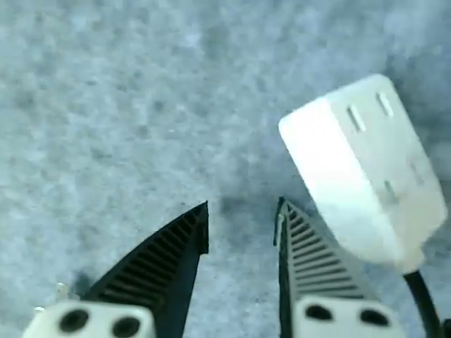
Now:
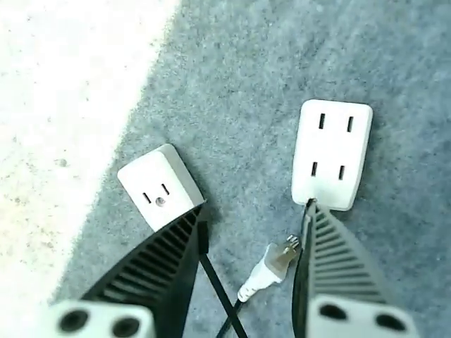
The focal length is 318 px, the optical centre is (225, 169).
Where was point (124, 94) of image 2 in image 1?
out of view
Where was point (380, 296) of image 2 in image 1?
on the gripper
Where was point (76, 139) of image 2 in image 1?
out of view
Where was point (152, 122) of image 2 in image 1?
out of view
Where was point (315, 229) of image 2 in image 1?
on the gripper
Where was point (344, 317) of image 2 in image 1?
on the gripper
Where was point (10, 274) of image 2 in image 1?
out of view
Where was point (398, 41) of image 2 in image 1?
out of view
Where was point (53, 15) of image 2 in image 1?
out of view
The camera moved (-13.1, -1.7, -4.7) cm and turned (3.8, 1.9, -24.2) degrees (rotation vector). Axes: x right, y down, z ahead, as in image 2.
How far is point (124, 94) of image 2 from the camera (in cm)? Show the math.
Same point in image 1: out of view, so can't triangulate
Depth ≈ 17.5 cm
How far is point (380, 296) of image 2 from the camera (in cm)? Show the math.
Same point in image 1: it moves with the camera, so can't triangulate
Depth ≈ 8.1 cm
